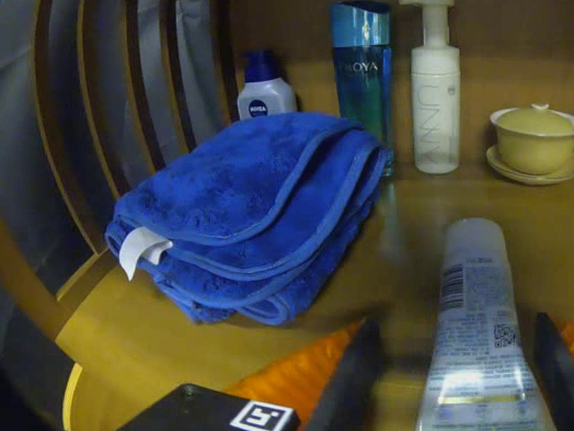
| d(the cosmetic tube at 479,346, the pump bottle at 436,89) (cm) | 24.2 |
| d(pixel 277,57, pixel 460,151) (cm) | 22.8 |
| d(pixel 250,129, pixel 195,49) (cm) | 15.7 |
| d(pixel 546,19, pixel 321,123) (cm) | 23.1 |
| the cosmetic tube at 479,346 depth from viewpoint (cm) | 11.8 |
| lens-to-pump bottle at 436,89 distance (cm) | 26.7 |
| pixel 250,129 vs pixel 195,49 nearer camera | pixel 250,129 |
